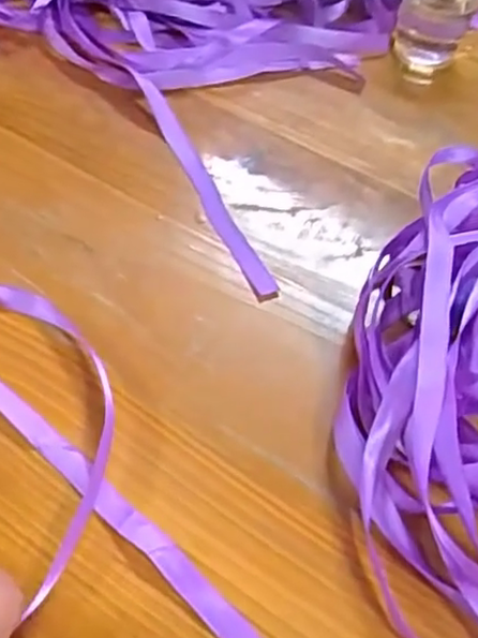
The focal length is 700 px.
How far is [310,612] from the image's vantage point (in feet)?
0.737

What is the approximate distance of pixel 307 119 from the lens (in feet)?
1.203

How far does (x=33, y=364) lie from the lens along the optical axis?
0.269 metres

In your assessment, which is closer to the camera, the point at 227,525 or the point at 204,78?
the point at 227,525

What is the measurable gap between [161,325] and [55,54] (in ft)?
0.636

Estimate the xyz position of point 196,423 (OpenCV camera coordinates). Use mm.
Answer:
(-16, 39, 259)

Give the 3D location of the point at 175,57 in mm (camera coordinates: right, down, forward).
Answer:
(-34, -141, 376)

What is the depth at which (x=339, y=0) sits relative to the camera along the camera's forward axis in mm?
411

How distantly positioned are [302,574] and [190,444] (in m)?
0.059

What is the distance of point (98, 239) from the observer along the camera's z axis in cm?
31.1

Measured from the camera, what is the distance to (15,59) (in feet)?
1.253

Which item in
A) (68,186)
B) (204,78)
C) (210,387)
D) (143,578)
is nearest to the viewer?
(143,578)

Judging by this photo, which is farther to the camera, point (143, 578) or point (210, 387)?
point (210, 387)

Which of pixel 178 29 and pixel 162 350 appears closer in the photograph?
pixel 162 350

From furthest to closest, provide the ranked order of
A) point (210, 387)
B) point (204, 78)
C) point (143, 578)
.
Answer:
point (204, 78)
point (210, 387)
point (143, 578)

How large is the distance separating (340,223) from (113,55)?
0.524 feet

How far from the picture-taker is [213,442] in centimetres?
25.5

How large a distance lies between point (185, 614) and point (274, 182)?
200 mm

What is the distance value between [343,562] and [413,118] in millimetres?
243

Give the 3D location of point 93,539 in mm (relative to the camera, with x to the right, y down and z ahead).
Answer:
(-49, 74, 231)

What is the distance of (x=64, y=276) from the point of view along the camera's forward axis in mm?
295

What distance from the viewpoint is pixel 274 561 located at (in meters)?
0.234

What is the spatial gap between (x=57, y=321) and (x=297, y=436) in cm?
10.6
